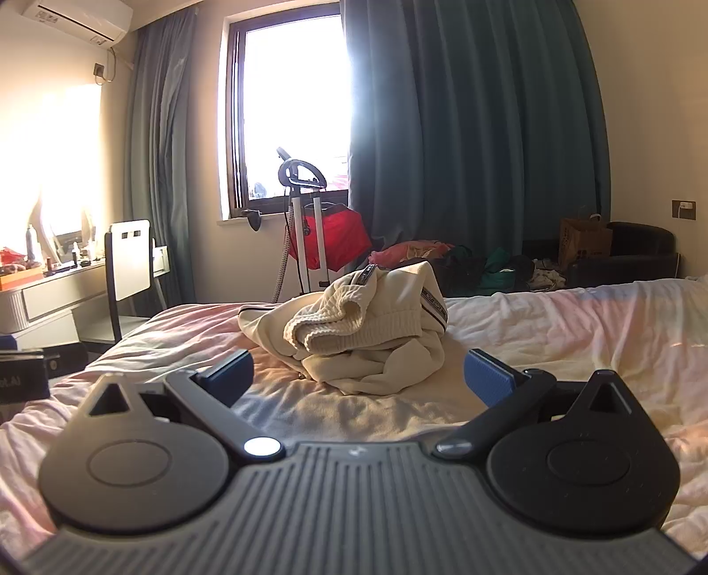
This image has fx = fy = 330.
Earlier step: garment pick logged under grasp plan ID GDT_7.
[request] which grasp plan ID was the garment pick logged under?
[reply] The garment pick was logged under grasp plan ID GDT_7.
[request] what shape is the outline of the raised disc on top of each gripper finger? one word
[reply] Oval
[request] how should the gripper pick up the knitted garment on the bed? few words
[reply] Pinch a raised fold, lift slowly
[request] What is the distance between the camera and the ribbed cuff seen at (367, 332)?
[reply] About 0.46m.
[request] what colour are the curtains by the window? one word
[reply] Blue
[request] How far is the point at (509, 263) from where the picture was taken?
[reply] About 1.29m.
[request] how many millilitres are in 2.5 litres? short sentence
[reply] There are 2500 millilitres in 2.5 litres.
[request] distance between the point at (315, 30) and the ribbed cuff seen at (367, 332)?
[reply] About 2.06m.
[request] How long would a straight line from the point at (509, 263) to the point at (342, 321) be?
[reply] About 1.06m.
